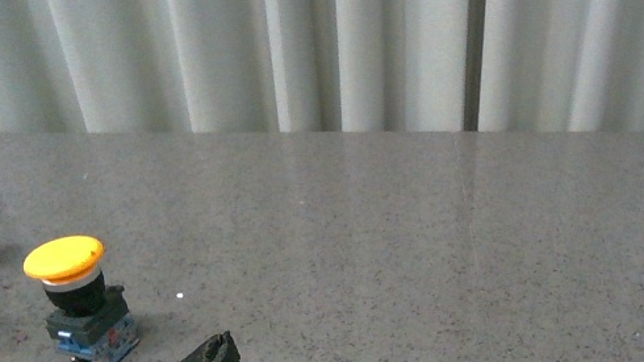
Which side of the fingers is the yellow button at 65,258 on, and how far over?
[1] right by 190 mm
[2] left by 190 mm
2
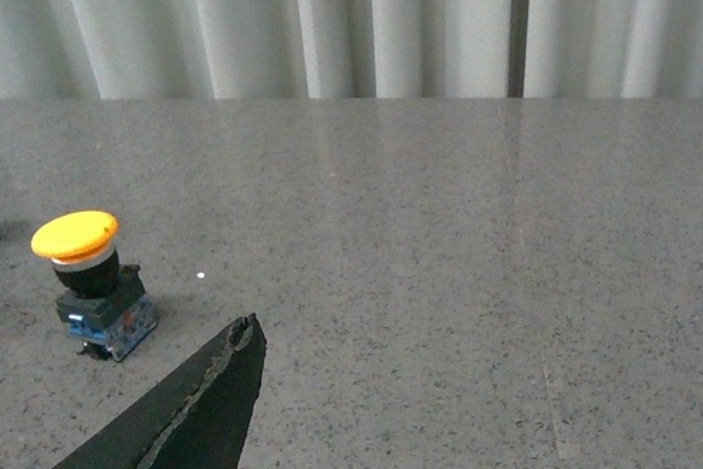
Which side of the fingers is the yellow button at 74,238 on, and how far over?
[1] left by 190 mm
[2] right by 190 mm
1
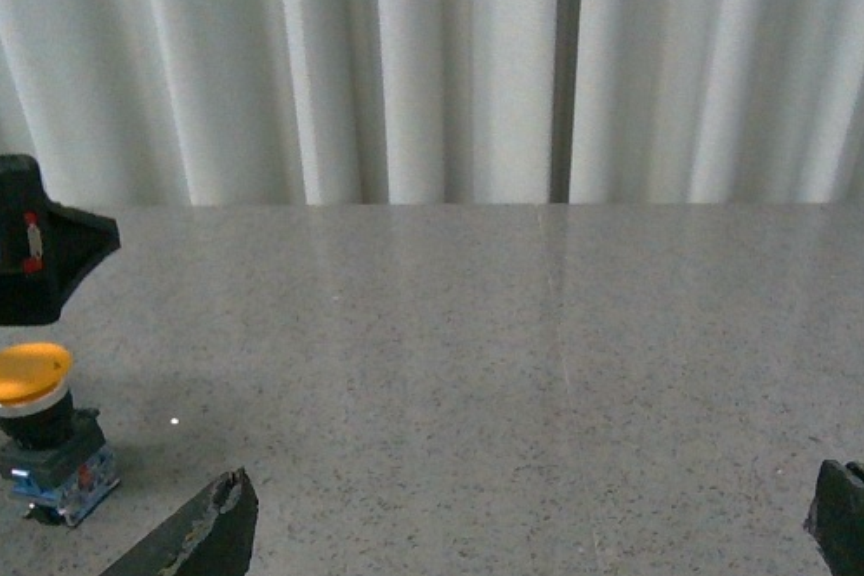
Which side of the fingers is the yellow button at 18,375 on, and how far over?
[1] left by 193 mm
[2] right by 193 mm
1
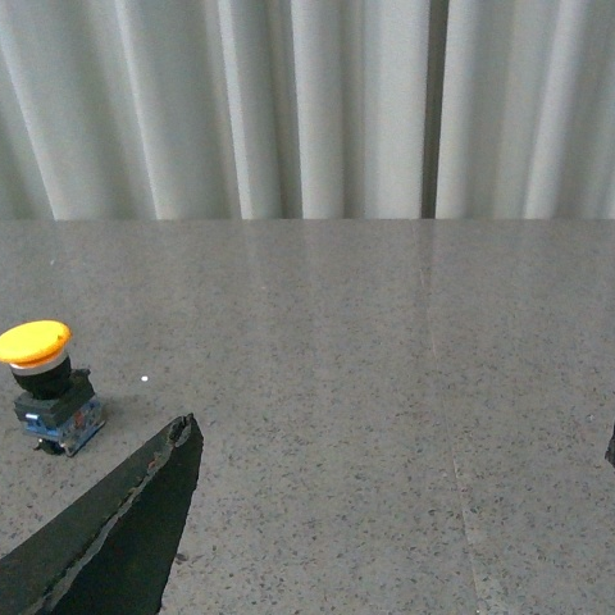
Which side of the fingers is the yellow button at 32,342 on, and how far over?
[1] right by 190 mm
[2] left by 190 mm
2
